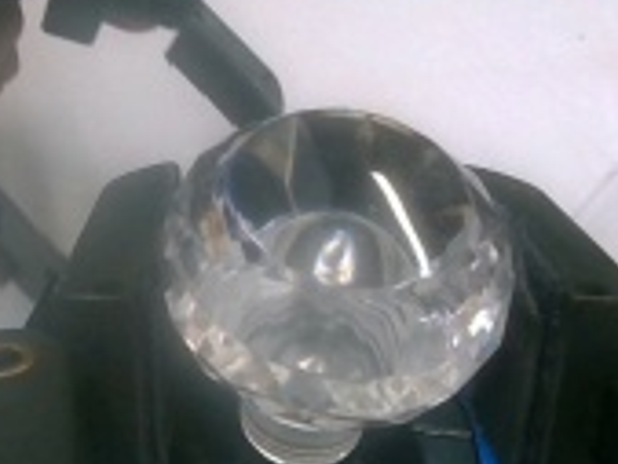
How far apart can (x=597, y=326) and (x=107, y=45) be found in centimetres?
34.8

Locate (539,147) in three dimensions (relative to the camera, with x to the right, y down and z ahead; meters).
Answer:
(0.107, -0.040, 0.378)

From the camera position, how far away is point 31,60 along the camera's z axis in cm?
36.6

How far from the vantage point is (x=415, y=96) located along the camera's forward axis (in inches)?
15.46

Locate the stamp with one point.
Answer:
[338, 268]

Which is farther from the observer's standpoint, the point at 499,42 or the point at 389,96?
the point at 499,42

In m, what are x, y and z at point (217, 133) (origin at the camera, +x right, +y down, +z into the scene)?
(-0.041, -0.044, 0.346)

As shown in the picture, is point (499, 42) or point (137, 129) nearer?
point (137, 129)

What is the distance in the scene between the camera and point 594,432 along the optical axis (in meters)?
0.08

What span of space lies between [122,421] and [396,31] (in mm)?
390

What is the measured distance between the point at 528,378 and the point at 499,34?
39.9 centimetres

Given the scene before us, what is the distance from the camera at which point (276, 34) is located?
0.42 meters

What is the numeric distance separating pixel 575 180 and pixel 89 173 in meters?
0.21

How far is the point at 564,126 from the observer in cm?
39.5

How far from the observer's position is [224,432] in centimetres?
9.2

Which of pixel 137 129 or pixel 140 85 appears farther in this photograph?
pixel 140 85

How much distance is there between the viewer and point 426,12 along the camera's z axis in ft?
1.50

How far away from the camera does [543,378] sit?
82mm
